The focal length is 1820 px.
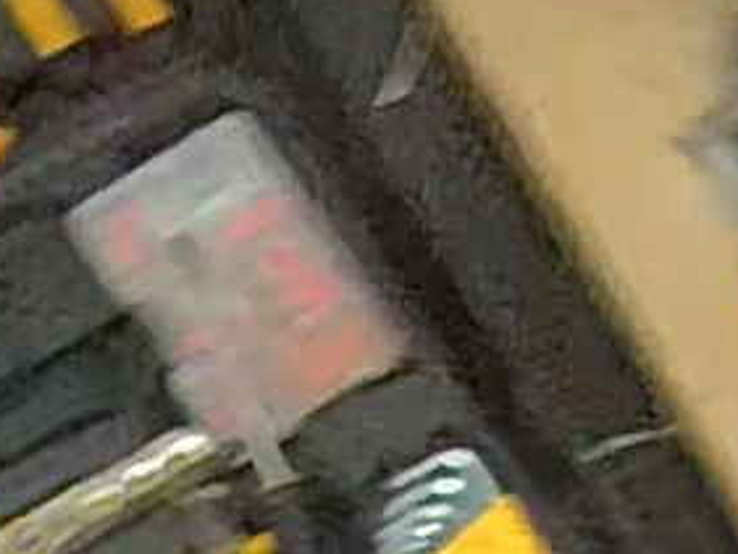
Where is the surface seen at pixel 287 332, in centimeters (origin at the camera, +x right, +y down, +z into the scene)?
(-2.9, 2.0, 65.2)

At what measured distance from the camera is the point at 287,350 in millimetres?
651

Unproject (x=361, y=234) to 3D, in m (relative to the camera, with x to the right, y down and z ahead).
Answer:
(-0.003, -0.015, 0.663)

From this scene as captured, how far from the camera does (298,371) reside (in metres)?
0.65

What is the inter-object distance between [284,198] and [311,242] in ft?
0.07

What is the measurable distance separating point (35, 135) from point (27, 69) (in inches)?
1.10

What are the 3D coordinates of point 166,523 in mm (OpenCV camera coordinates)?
(-71, 87, 638)

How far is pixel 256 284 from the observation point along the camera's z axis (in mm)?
659

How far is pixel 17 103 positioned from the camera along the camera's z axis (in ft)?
2.22

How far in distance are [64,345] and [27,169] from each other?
0.07 metres

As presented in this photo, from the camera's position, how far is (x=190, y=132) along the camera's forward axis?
680 mm

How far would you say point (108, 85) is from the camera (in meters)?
0.69

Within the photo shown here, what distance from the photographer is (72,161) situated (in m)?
0.67

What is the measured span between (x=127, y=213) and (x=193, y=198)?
0.03 metres

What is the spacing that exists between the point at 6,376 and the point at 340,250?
0.13 m

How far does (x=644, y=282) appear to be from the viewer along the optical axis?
59.7 centimetres

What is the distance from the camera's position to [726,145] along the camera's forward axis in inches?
23.80
